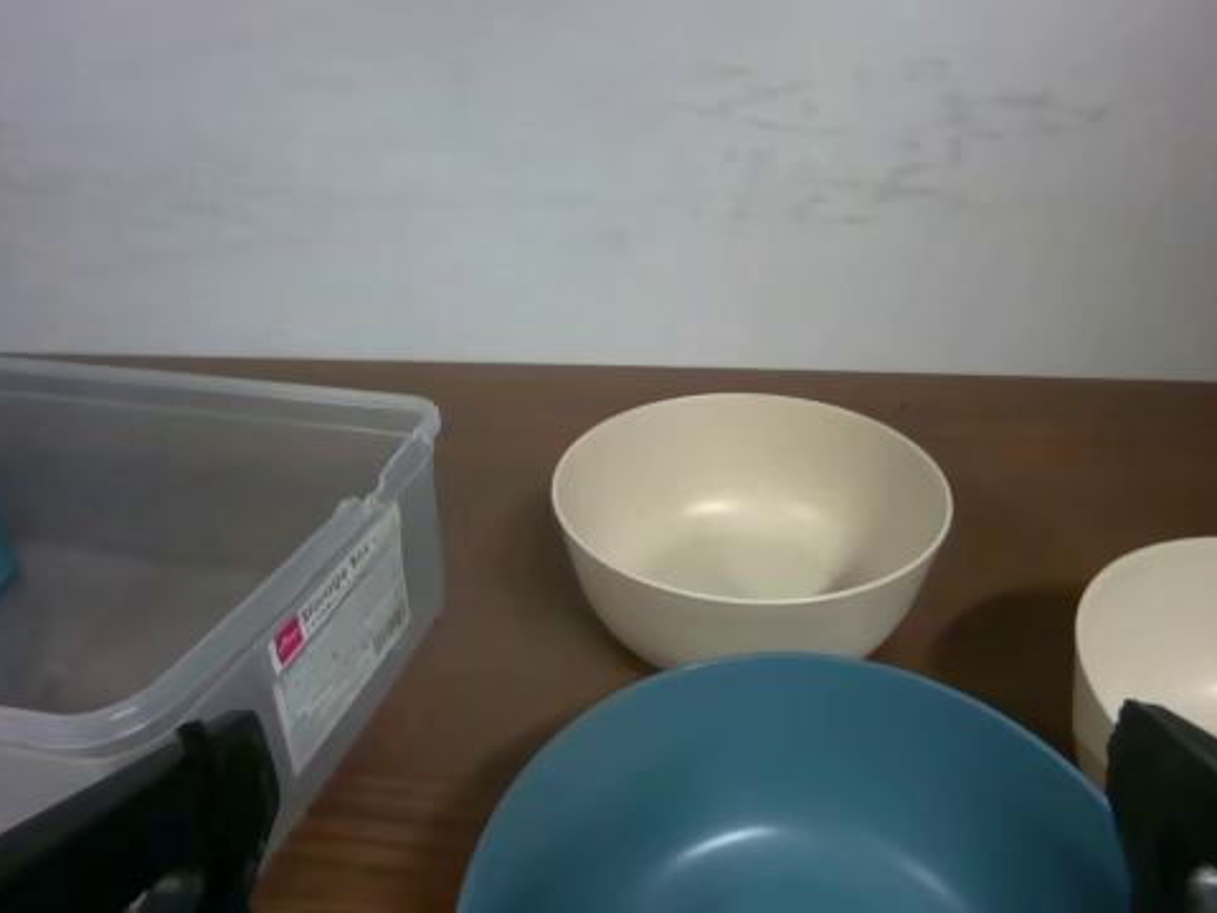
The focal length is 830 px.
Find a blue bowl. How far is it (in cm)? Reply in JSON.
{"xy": [787, 782], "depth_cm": 26.4}
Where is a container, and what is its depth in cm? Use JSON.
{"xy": [216, 503], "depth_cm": 37.9}
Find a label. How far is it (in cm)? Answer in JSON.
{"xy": [330, 645], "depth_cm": 26.8}
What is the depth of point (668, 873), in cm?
25.0
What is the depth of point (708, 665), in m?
0.255
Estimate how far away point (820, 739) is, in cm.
26.1
